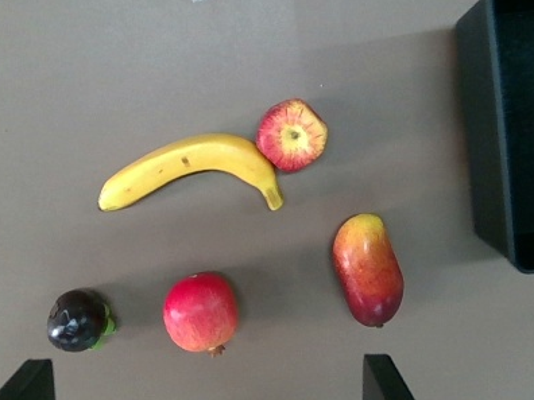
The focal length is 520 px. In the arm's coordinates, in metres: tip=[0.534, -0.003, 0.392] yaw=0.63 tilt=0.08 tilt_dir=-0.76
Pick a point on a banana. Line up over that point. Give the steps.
Banana: at (209, 151)
Going straight down, the gripper lands at: (229, 171)
Offset right in the picture ≈ -0.020 m
Offset up in the picture ≈ 0.021 m
Picture right, in the arm's axes = (cos(yaw), sin(yaw)) = (cos(0.63), sin(0.63)) = (0.808, 0.589)
Picture up, in the arm's axes = (-sin(yaw), cos(yaw)) = (-0.589, 0.808)
Move = offset right × picture right + offset up × picture up = -0.020 × (0.808, 0.589) + 0.021 × (-0.589, 0.808) = (-0.029, 0.005) m
Goal = tip + move = (0.534, -0.003) + (-0.029, 0.005) = (0.505, 0.002) m
Distance to move = √((-0.029)² + 0.005²) = 0.029 m
Already lined up (within 0.02 m)? 0.029 ≥ 0.02, so no
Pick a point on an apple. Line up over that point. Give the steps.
Apple: at (293, 134)
Going straight down, the gripper lands at: (229, 171)
Offset right in the picture ≈ 0.061 m
Offset up in the picture ≈ 0.038 m
Picture right, in the arm's axes = (cos(yaw), sin(yaw)) = (cos(0.63), sin(0.63)) = (0.808, 0.589)
Picture up, in the arm's axes = (-sin(yaw), cos(yaw)) = (-0.589, 0.808)
Move = offset right × picture right + offset up × picture up = 0.061 × (0.808, 0.589) + 0.038 × (-0.589, 0.808) = (0.027, 0.067) m
Goal = tip + move = (0.534, -0.003) + (0.027, 0.067) = (0.561, 0.064) m
Distance to move = √(0.027² + 0.067²) = 0.072 m
Already lined up (within 0.02 m)? 0.072 ≥ 0.02, so no
